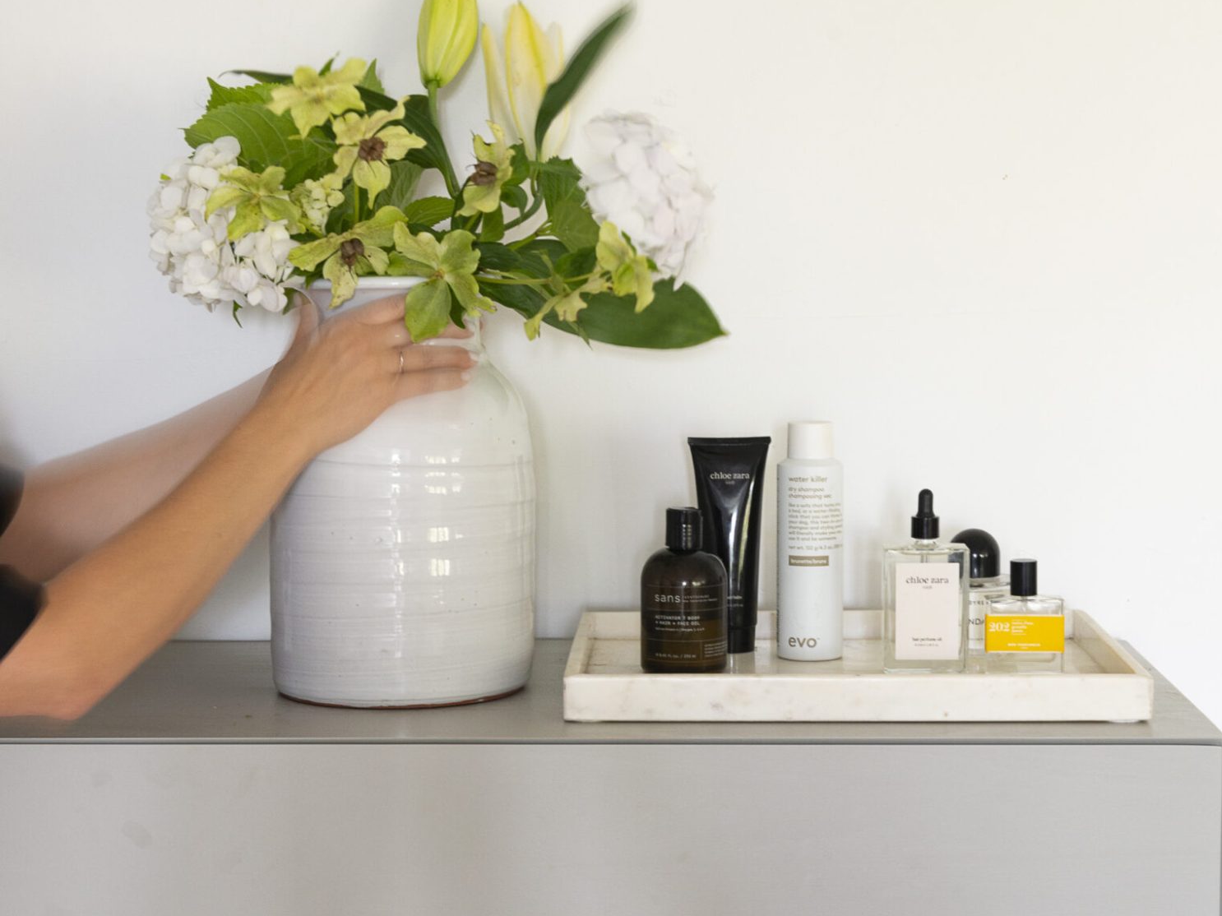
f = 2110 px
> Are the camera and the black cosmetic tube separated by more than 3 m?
no
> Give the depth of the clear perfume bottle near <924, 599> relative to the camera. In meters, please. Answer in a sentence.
The clear perfume bottle near <924, 599> sits about 1.62 m away.
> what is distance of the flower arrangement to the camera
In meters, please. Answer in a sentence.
I'd say 1.56 m.
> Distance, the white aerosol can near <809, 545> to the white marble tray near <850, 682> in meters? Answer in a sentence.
They're about 0.14 m apart.
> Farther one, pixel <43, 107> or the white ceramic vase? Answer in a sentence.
Pixel <43, 107> is more distant.
